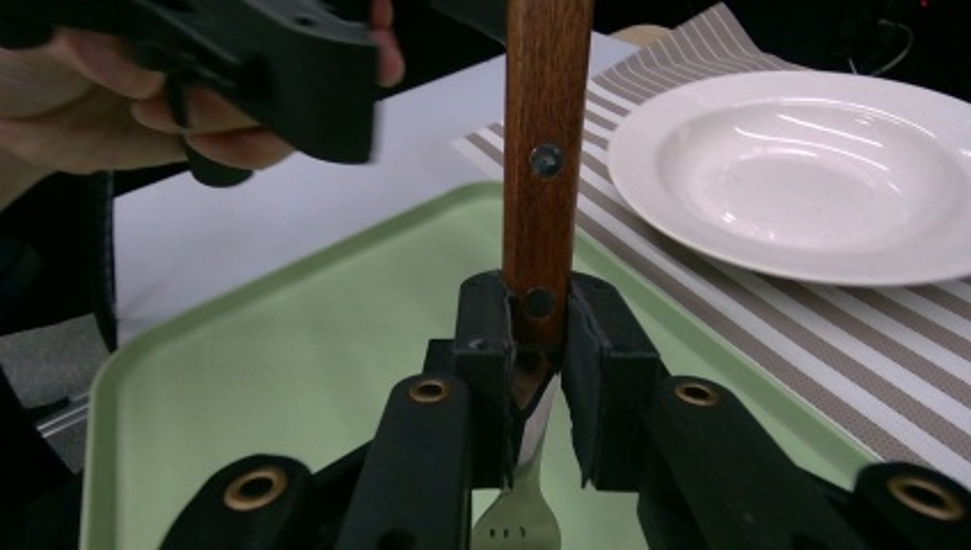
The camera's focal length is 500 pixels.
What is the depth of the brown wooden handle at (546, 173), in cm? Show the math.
Actual size ≈ 1.2 cm
Edges: (504, 172), (577, 174)
Size in pixels = sqrt((577 - 504)^2 + (174 - 172)^2) = 73 px
Distance from the camera = focal length * actual size / size in pixels = 500 * 1.2 / 73 = 8.2 cm
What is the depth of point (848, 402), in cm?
20.6
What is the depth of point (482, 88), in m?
0.48
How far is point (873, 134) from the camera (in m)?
0.30
